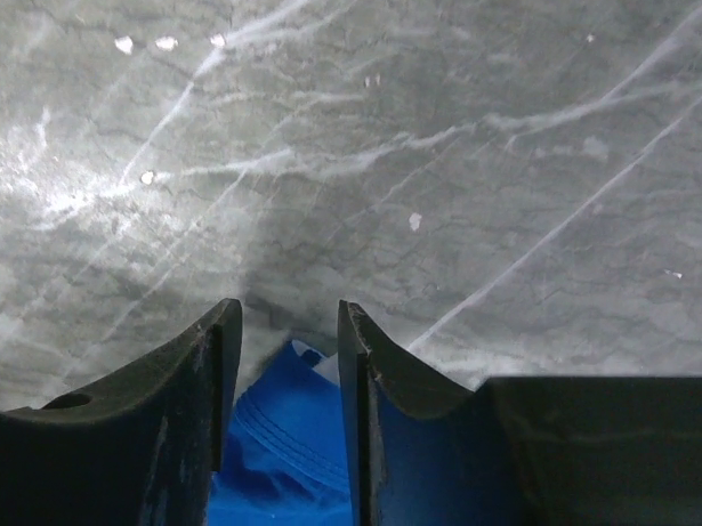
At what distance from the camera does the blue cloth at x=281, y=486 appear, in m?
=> 0.170
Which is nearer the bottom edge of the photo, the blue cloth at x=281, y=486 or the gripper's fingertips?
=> the blue cloth at x=281, y=486
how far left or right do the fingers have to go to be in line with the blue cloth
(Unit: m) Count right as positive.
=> -0.004
